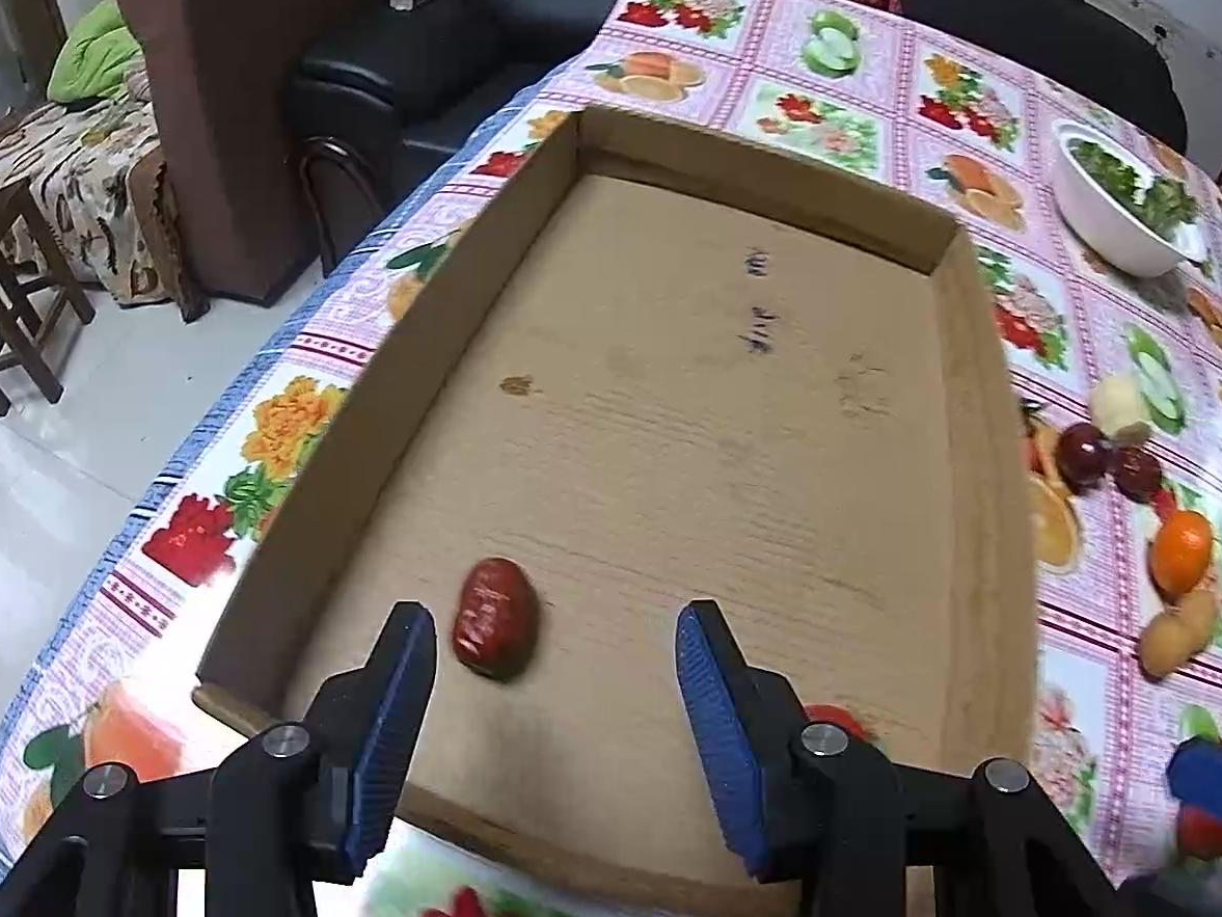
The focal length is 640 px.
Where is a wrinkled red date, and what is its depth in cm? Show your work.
Pixel: (495, 625)
Edge pixels: (485, 674), (509, 560)
Size in the image = sqrt((509 - 485)**2 + (674 - 560)**2) = 116 px
Actual size ~ 3.1 cm
Distance = focal length * actual size / size in the image = 640 * 3.1 / 116 = 17.1 cm
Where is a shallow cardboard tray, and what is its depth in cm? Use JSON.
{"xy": [691, 363], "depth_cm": 23.5}
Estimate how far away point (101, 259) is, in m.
1.326
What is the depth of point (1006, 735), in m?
0.130
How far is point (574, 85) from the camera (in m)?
0.375
